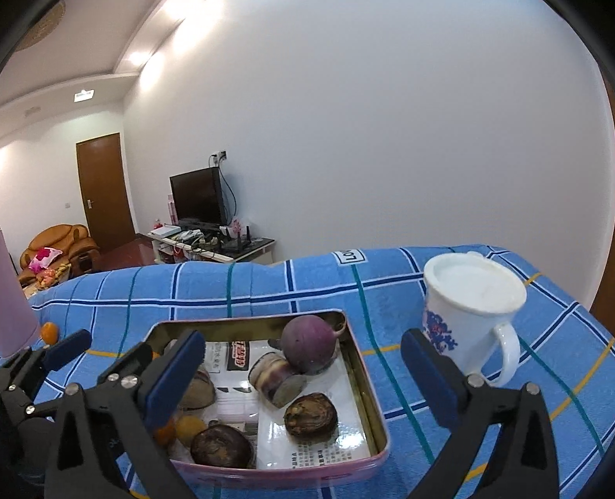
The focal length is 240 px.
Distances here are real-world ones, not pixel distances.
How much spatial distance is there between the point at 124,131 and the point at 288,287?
480.4 centimetres

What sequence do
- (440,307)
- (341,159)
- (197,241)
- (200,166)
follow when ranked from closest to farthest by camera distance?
(440,307), (341,159), (197,241), (200,166)

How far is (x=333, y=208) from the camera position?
1.29 meters

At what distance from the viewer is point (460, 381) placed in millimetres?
61

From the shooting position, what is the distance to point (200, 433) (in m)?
0.12

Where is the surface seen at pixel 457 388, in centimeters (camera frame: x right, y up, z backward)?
(5.1, -4.6, -5.9)

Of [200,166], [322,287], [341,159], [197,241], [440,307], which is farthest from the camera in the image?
[200,166]

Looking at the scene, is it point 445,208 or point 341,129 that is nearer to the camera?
point 445,208

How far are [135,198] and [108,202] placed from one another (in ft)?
1.93

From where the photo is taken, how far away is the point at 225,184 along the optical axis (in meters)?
1.71

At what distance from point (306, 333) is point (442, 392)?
136 mm

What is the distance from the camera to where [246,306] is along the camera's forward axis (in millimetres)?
259

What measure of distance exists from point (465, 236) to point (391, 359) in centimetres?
96.5

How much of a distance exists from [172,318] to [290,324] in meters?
0.16

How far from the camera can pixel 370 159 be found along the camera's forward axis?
1075mm

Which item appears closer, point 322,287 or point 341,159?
point 322,287

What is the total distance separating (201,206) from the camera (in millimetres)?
1768

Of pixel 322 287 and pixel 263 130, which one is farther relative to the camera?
pixel 263 130

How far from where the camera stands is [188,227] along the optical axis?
1.99 metres

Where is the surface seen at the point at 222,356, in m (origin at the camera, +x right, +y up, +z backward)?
(-0.088, -0.111, -0.219)

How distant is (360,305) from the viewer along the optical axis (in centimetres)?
25.6

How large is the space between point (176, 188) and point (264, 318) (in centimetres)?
215.3

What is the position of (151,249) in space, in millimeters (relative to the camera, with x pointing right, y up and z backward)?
(-2398, 34, -3109)
